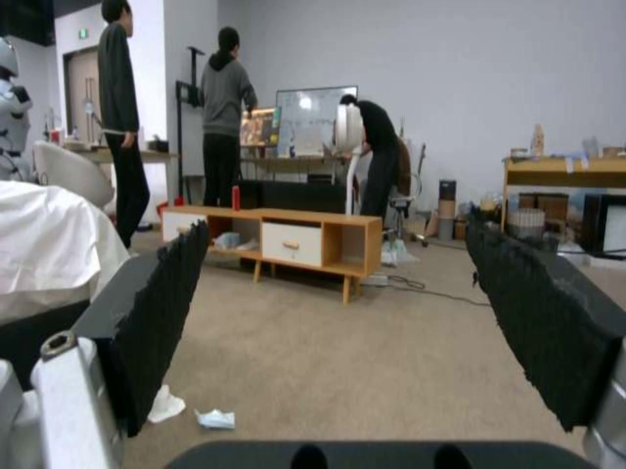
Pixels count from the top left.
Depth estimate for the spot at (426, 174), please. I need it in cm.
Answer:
Approximately 420.2cm.
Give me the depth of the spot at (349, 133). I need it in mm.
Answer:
About 2374mm.
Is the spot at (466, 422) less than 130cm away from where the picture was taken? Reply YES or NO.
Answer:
YES
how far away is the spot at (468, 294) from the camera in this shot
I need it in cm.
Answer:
211.1cm.
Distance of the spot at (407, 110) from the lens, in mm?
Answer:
Maybe 4243mm.
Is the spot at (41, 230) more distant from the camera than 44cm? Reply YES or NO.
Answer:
YES
